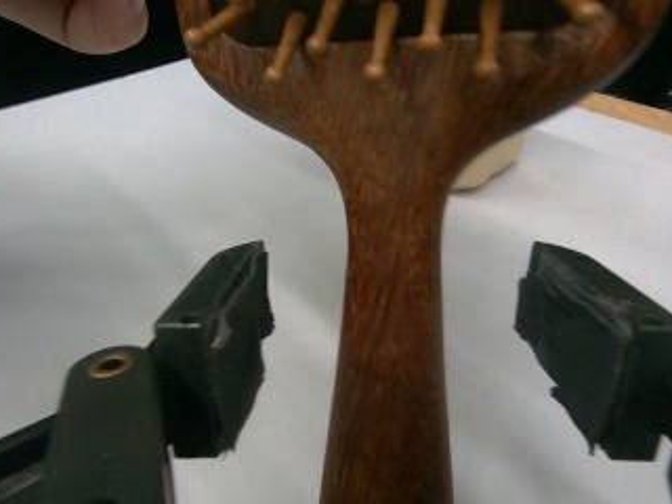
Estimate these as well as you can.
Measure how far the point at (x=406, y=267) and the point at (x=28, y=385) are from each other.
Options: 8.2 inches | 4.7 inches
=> 8.2 inches
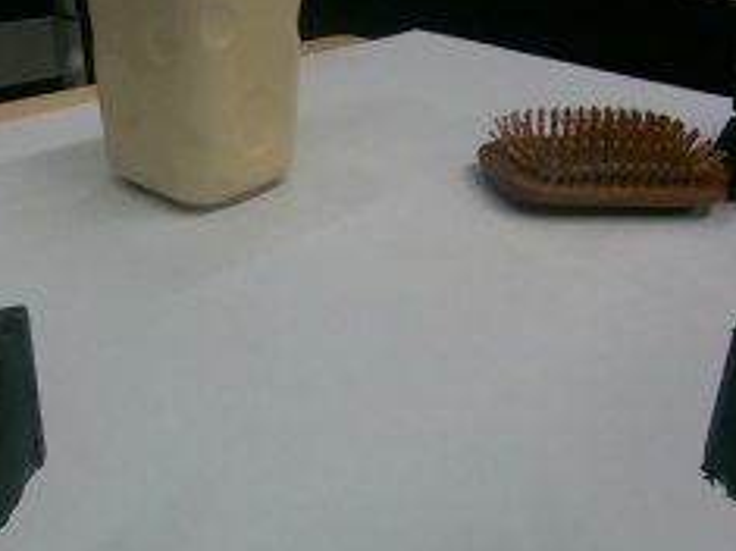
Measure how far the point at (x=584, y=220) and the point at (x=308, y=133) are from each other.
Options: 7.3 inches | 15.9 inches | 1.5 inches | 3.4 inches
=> 7.3 inches
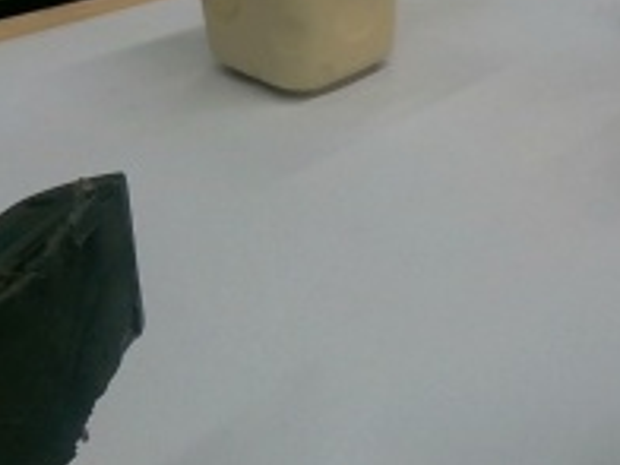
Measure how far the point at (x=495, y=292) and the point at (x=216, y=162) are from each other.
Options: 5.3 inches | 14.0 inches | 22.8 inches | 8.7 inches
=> 5.3 inches
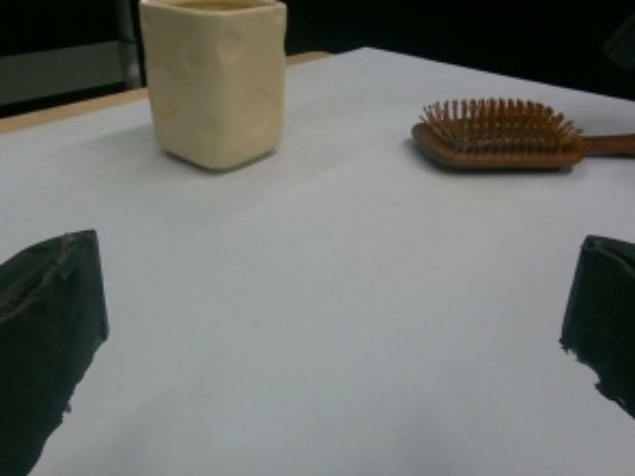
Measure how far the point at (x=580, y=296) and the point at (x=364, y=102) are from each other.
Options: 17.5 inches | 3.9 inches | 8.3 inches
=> 17.5 inches
